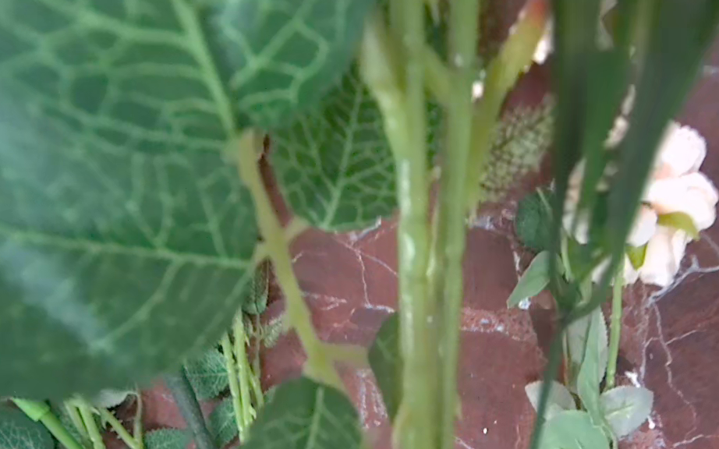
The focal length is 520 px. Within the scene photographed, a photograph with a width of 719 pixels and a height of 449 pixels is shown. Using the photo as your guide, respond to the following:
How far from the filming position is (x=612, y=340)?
22.8cm

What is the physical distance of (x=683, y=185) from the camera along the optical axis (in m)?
0.21

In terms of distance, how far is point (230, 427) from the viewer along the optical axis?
260 mm

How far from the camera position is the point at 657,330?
0.23 meters

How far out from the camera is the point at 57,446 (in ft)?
0.88

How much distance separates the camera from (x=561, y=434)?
7.56 inches

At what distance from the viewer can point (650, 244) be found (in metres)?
0.22

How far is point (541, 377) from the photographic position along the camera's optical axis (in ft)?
0.77

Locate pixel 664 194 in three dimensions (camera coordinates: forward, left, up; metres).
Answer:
(0.208, -0.129, 0.012)

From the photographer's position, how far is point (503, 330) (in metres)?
0.25

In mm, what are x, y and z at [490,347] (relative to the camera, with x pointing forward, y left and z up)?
(249, -66, -58)

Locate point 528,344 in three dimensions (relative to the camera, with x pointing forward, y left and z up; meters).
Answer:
(0.245, -0.084, -0.056)
